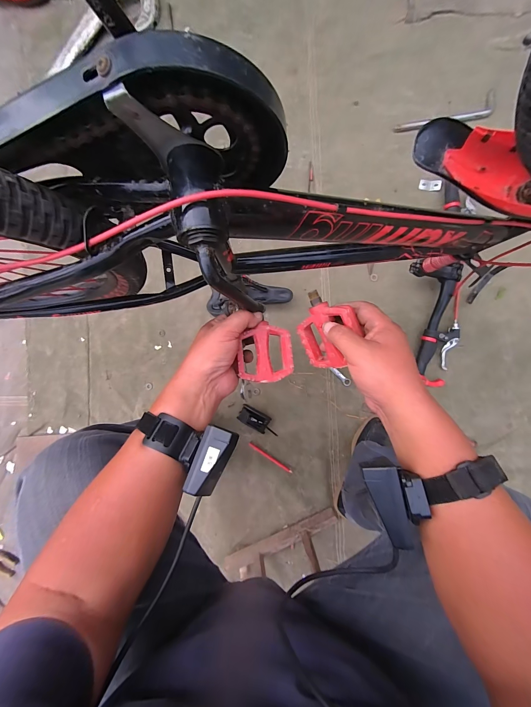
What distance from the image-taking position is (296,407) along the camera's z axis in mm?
725

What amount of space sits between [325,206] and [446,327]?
57.8 cm

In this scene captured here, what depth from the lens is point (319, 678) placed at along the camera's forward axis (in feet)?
0.669

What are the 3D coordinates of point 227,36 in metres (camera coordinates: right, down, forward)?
(-0.102, -0.847, 0.725)

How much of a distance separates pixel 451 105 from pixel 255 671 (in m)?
1.138

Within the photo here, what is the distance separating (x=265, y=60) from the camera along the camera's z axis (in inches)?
28.16

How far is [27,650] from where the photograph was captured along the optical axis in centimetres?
17.6

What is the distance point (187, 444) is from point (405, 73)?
104.0 cm

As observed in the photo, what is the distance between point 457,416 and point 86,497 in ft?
2.516

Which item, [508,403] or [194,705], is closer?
[194,705]

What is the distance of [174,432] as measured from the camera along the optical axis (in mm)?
277

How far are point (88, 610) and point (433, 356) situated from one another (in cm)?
77.2

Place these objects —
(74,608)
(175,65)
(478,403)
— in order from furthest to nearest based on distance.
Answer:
(478,403)
(74,608)
(175,65)

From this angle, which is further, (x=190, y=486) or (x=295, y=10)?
(x=295, y=10)

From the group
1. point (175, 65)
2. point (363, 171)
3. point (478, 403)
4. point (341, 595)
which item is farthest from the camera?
point (363, 171)

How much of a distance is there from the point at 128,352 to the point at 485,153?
0.829m

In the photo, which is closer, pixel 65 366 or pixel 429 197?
pixel 429 197

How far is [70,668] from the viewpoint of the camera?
0.180m

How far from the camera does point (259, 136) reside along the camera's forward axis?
0.741 ft

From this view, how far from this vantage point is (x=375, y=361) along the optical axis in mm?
257

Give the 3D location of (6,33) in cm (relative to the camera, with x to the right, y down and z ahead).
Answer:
(-78.7, -97.3, 82.5)

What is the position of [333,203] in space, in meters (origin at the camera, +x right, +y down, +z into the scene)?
(0.068, -0.150, 0.271)

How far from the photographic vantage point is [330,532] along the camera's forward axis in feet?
2.305
